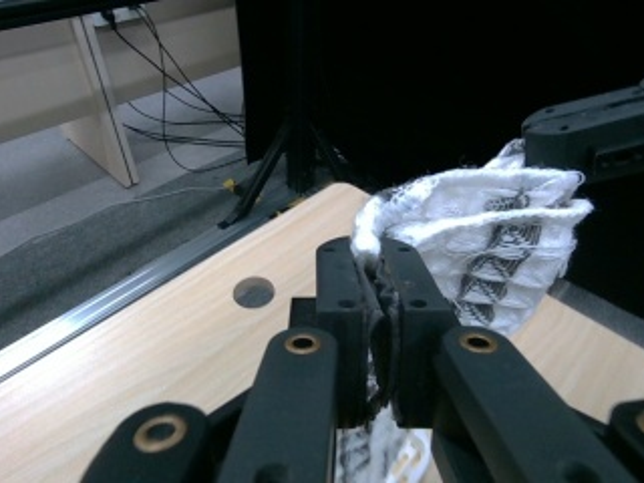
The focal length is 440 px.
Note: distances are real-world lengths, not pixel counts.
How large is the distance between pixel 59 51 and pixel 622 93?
1.506 metres

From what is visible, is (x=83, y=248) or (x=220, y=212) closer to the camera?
(x=83, y=248)

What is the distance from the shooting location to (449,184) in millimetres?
134

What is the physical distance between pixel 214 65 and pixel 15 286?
40.67 inches

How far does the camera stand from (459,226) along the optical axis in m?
0.123

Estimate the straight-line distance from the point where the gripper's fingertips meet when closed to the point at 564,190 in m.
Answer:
0.081

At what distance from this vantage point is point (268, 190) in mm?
1667

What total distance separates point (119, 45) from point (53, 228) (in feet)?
2.099

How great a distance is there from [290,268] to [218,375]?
0.163m

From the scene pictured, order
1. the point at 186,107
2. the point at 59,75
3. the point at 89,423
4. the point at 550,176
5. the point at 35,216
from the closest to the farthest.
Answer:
the point at 550,176 → the point at 89,423 → the point at 59,75 → the point at 35,216 → the point at 186,107

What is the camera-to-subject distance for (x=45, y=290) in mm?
1274

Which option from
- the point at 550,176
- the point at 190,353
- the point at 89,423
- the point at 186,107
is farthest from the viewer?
the point at 186,107

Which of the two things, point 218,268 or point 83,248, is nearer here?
point 218,268

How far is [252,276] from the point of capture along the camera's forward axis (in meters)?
0.537

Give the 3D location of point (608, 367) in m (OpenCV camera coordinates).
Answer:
(0.306, 0.134, 0.457)

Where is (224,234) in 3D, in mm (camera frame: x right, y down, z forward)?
(-327, -23, 1476)

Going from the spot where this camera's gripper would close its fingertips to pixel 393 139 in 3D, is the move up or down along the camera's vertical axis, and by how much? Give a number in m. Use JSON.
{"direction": "up", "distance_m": 0.312}

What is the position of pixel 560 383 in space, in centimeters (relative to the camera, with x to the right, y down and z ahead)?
(24.5, 14.6, 44.2)

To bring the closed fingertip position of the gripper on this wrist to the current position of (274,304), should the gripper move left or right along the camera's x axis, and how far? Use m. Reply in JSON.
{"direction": "left", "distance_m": 0.065}

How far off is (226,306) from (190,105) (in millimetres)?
1876

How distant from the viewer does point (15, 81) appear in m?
1.228

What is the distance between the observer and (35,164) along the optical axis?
174.5 cm

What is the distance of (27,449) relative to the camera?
378 millimetres

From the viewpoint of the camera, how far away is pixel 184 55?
1.577 m

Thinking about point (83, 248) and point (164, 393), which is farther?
point (83, 248)

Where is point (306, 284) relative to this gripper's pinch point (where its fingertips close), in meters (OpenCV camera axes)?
(-0.029, 0.045, 0.416)

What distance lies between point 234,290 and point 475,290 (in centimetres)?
42.2
